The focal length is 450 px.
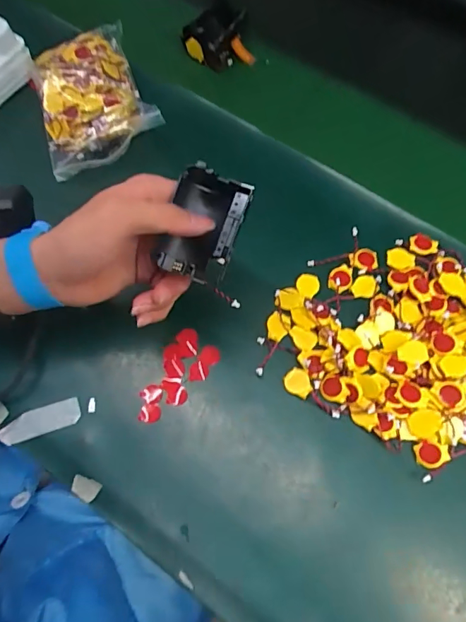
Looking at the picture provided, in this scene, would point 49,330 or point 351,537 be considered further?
point 49,330

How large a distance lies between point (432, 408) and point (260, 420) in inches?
5.19

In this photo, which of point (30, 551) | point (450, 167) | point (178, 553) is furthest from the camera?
point (450, 167)

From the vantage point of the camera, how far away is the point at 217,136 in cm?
44.5

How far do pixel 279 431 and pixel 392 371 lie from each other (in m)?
0.101

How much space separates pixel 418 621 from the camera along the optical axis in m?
0.308

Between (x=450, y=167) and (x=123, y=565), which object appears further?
(x=450, y=167)

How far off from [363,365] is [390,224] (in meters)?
0.150

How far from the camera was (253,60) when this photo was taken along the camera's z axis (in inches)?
20.57

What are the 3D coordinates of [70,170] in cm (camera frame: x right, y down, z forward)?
(-15.5, -13.3, 42.6)

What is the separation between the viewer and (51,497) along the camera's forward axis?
0.481 m

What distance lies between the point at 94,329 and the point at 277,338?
15.5 cm

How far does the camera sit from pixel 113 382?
367 mm

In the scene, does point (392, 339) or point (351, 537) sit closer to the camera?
point (351, 537)

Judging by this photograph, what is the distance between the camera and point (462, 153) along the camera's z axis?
509mm

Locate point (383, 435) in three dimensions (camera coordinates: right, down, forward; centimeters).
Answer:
(11.6, 9.5, 34.4)

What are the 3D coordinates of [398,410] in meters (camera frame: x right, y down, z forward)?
(0.128, 0.077, 0.347)

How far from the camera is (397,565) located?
1.064ft

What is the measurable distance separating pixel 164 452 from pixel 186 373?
0.064 metres

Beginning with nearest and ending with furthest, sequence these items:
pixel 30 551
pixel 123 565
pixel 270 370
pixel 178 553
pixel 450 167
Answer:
pixel 178 553 → pixel 270 370 → pixel 30 551 → pixel 123 565 → pixel 450 167

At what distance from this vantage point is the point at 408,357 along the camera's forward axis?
360 millimetres

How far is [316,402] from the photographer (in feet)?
1.171

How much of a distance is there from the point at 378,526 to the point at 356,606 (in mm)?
55
